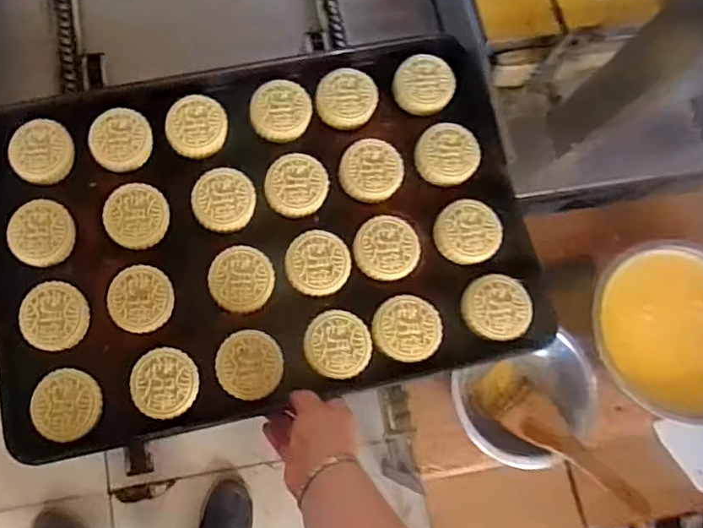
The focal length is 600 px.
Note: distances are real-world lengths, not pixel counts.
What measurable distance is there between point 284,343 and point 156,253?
174 mm

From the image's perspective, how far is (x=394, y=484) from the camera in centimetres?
131.7

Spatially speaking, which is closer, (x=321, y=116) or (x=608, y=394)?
(x=321, y=116)

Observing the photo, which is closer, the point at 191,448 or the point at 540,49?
the point at 540,49

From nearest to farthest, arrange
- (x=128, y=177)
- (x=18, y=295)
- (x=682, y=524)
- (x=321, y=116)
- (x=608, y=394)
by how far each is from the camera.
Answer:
(x=18, y=295)
(x=128, y=177)
(x=321, y=116)
(x=608, y=394)
(x=682, y=524)

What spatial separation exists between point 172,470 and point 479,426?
0.71m

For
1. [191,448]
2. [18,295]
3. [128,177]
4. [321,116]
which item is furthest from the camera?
[191,448]

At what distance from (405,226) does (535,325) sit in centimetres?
17.5

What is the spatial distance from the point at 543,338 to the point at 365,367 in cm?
20.0

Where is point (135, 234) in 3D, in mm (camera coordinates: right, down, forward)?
(-240, -33, 631)

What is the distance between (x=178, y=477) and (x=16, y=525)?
327 mm

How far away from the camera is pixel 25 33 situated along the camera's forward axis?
0.72 m

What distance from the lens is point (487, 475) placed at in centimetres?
81.2

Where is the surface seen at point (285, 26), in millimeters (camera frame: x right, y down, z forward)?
(-98, -339, 844)

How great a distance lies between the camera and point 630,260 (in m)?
0.84

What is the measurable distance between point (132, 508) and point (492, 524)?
0.75 m

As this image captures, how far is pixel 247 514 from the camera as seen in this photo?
123.0 cm

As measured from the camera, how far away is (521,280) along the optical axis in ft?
2.36

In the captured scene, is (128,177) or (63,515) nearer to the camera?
(128,177)

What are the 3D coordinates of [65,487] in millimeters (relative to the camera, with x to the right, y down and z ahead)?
(-589, 457, 1163)

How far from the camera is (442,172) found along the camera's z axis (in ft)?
2.41

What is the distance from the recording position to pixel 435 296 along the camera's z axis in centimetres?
70.5

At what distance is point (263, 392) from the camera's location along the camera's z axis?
62.5cm
